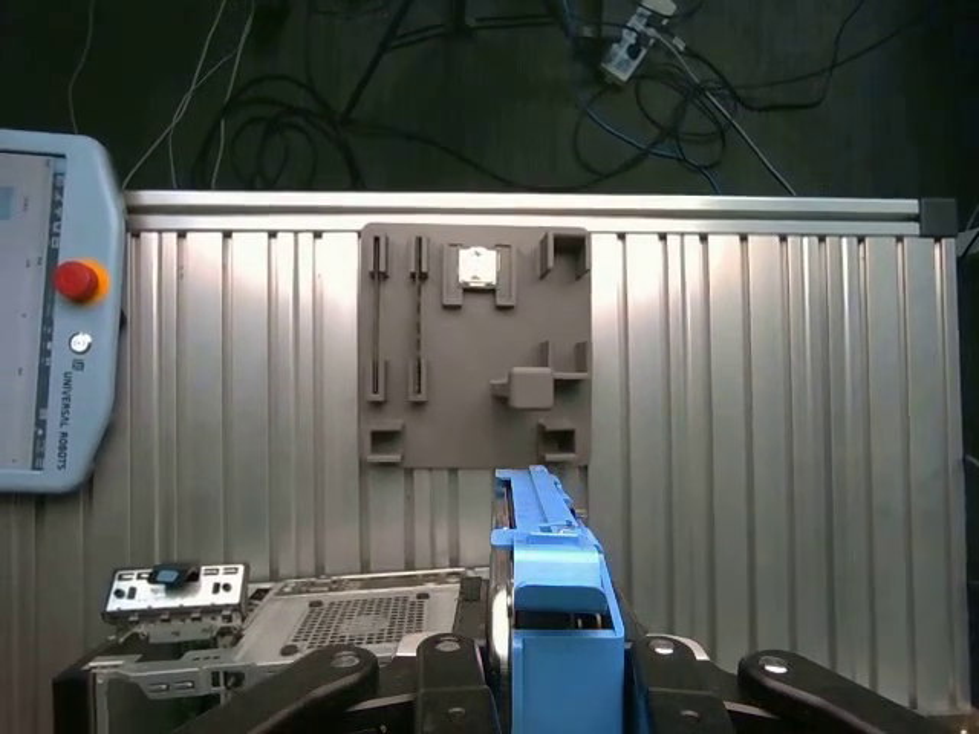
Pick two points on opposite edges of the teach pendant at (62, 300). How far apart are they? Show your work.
Actual size ~ 29.3 cm
Edges: (62, 135), (62, 493)
Size in pixels = 493 - 135 = 358 px
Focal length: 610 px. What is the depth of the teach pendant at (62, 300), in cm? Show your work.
Depth = focal length * actual size / size in pixels = 610 * 29.3 / 358 = 49.9 cm
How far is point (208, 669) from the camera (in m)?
0.358
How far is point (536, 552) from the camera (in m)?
0.124
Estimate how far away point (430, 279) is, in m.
0.538
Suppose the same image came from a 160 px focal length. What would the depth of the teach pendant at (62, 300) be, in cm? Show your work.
Depth = focal length * actual size / size in pixels = 160 * 29.3 / 358 = 13.1 cm
